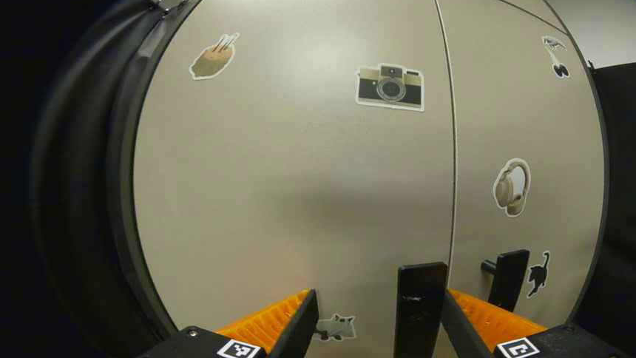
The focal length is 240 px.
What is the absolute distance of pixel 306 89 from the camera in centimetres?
14.0

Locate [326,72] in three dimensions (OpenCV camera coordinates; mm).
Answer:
(2, -78, 139)

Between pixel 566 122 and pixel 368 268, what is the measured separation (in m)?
0.249

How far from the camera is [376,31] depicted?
139mm

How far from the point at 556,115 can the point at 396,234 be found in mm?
208

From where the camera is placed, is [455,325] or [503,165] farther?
[503,165]

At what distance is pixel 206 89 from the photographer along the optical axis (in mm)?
147

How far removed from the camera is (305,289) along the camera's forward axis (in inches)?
5.43

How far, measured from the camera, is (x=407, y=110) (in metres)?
0.135

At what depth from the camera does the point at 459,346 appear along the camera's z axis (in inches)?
2.82

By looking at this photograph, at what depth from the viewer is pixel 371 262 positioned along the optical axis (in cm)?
13.5

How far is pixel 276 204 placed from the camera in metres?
0.140

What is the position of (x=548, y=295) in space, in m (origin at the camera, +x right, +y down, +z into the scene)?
(0.233, 0.142, 0.128)

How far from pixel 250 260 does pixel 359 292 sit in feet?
0.243

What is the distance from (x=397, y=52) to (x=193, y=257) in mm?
216

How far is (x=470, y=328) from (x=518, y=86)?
21.1 cm

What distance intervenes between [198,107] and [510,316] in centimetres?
23.6

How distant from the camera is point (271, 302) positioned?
140 mm

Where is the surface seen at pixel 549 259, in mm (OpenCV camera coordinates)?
(213, 86, 129)
